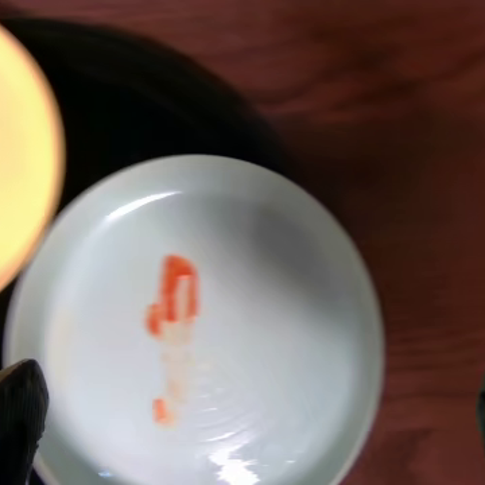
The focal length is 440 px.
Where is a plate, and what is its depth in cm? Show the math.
Location: (196, 324)
Opposite edges: (8, 319), (380, 319)
Size in pixels = 380 - 8 = 372 px
Actual size: about 18.7 cm
Depth = focal length * actual size / size in pixels = 440 * 18.7 / 372 = 22.1 cm
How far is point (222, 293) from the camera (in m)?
0.232
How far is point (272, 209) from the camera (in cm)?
22.8
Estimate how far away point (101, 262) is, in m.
0.234
